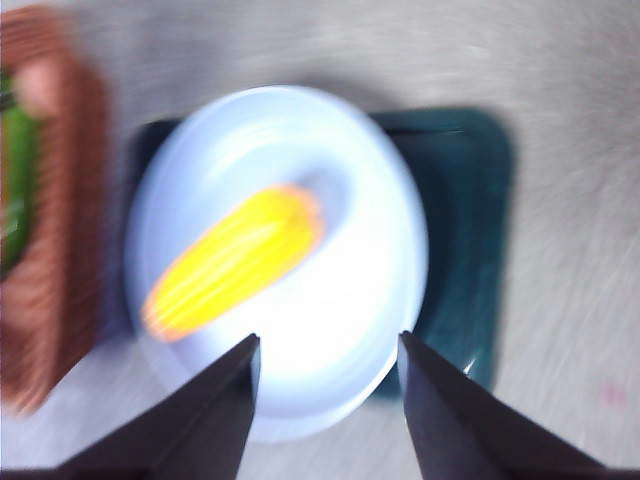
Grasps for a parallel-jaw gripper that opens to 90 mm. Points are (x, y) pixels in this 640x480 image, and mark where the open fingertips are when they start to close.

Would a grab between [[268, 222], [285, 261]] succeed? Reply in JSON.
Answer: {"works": false, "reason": "too_narrow"}

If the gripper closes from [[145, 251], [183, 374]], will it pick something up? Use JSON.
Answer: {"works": false, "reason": "slips"}

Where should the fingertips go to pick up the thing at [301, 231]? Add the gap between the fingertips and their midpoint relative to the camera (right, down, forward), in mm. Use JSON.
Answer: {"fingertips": [[209, 209], [256, 342]], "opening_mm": 88, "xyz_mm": [-59, 22, 277]}

